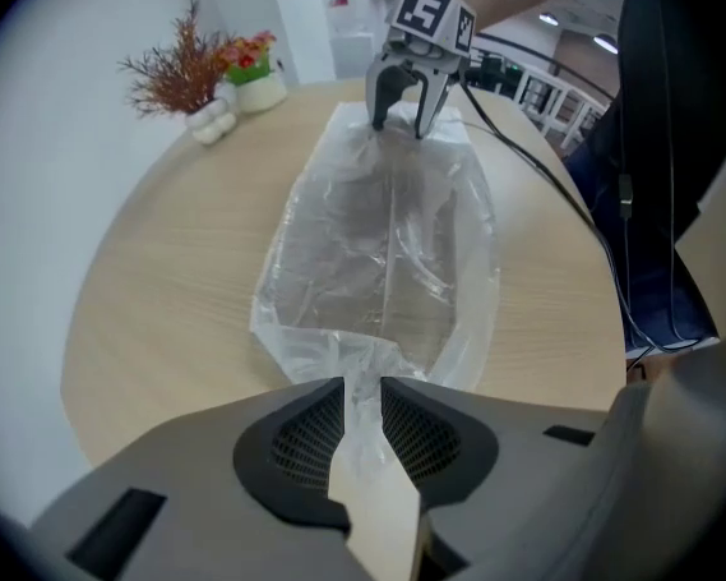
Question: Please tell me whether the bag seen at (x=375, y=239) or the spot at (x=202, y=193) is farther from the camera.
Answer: Probably the spot at (x=202, y=193).

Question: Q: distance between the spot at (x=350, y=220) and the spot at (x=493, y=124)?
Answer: They're about 34.6cm apart.

